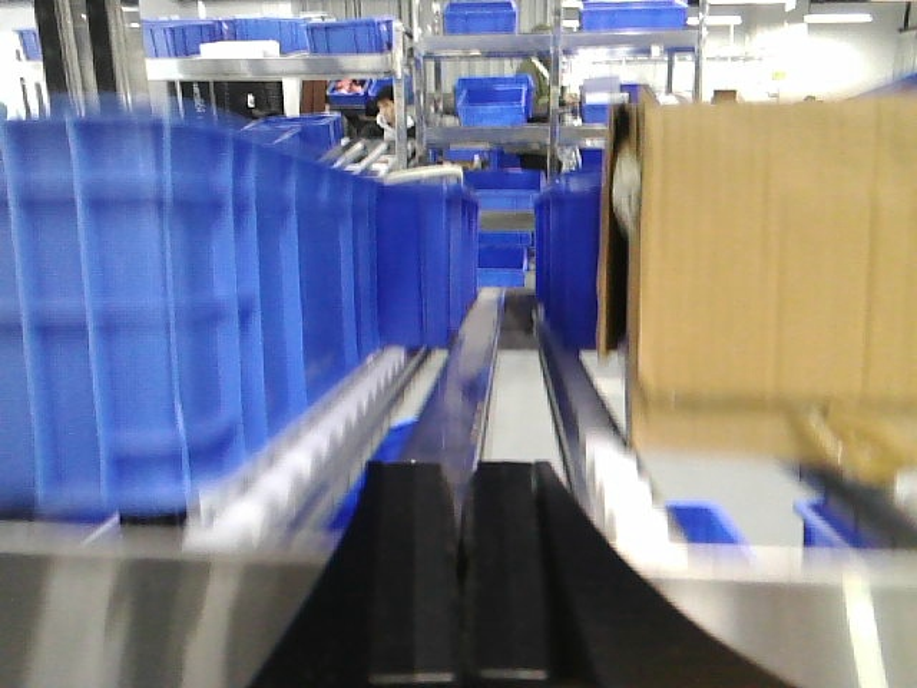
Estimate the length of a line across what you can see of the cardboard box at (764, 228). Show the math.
Physical size ≈ 18.1 cm
Opposite edges: (760, 105), (772, 453)
Size in the image = sqrt((772 - 760)^2 + (453 - 105)^2) = 348 px
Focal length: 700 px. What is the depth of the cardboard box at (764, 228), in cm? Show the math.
Depth = focal length * physical size / size in the image = 700 * 18.1 / 348 = 36.4 cm
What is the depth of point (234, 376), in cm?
32.3
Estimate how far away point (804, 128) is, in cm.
35.5
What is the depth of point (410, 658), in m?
0.072
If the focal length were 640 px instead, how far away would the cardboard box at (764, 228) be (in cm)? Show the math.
Depth = focal length * physical size / size in the image = 640 * 18.1 / 348 = 33.3 cm
